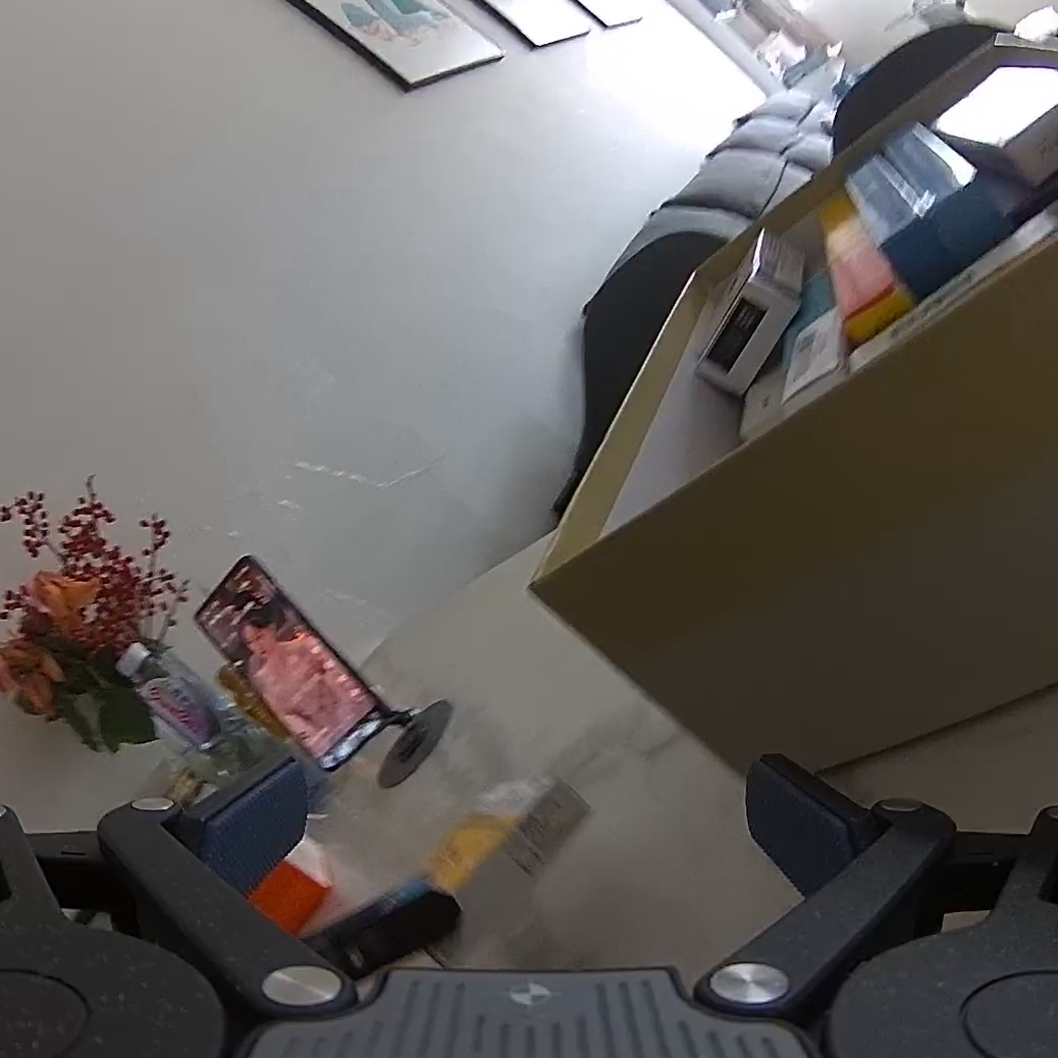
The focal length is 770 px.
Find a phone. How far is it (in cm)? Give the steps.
Location: (314, 690)
Opposite edges: (219, 583), (361, 746)
Size in pixels = sqrt((361 - 219)**2 + (746 - 583)**2) = 216 px
Real size ~ 16.6 cm
Distance = focal length * real size / size in pixels = 770 * 16.6 / 216 = 59.2 cm
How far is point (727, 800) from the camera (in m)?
0.27
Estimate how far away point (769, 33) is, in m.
3.28
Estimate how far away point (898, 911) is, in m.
0.07
